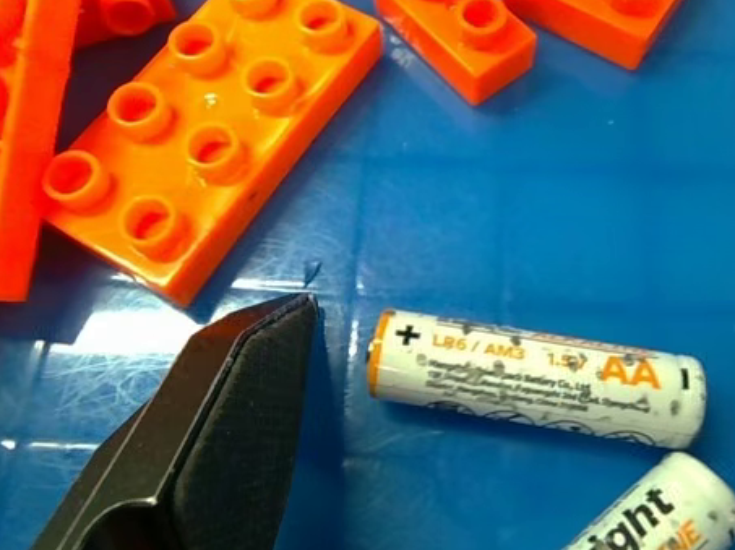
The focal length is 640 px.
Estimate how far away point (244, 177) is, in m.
0.108
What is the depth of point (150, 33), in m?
0.129
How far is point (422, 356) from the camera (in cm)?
9.5
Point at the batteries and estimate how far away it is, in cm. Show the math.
Pixel: (537, 380)
Endpoints: (369, 353), (704, 406)
Size in the image = √((704 − 369)² + (406 − 353)²) = 339 px
Actual size ≈ 4.9 cm
Depth = focal length × actual size / size in the image = 640 × 4.9 / 339 = 9.3 cm
